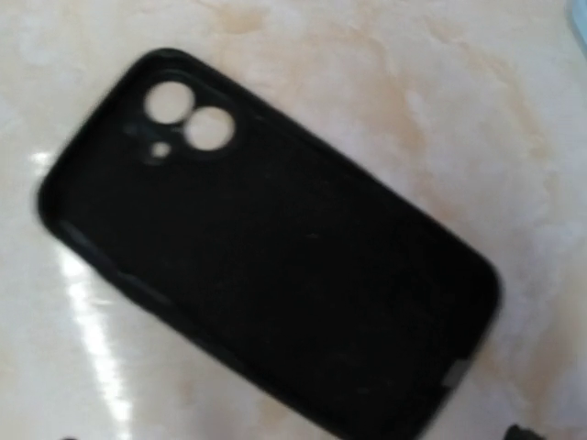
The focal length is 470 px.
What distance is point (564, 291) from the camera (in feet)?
0.536

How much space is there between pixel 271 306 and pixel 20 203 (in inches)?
3.70

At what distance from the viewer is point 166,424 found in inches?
5.64

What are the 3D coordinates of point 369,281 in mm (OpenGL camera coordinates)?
(27, -20, -153)

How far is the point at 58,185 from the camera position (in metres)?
0.150

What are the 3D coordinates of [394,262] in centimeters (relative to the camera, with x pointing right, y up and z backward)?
(3.6, -1.4, -15.5)

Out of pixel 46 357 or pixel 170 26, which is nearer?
pixel 46 357

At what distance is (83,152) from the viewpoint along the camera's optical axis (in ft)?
0.502

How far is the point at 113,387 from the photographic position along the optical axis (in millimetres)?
143

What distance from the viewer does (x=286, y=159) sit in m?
0.159

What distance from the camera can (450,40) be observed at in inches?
6.88

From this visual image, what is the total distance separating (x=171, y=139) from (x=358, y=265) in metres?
0.076

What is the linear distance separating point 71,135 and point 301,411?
12.3 centimetres

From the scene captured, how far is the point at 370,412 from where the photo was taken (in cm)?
14.6

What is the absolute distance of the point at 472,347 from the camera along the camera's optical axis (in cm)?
15.5

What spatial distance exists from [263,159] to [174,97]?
39 millimetres

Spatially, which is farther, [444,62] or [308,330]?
[444,62]

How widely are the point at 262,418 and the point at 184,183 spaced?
0.082 m

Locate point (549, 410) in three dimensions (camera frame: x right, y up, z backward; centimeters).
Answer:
(9.9, -7.2, -15.6)

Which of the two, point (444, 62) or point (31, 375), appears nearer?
point (31, 375)

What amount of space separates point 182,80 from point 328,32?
0.058m
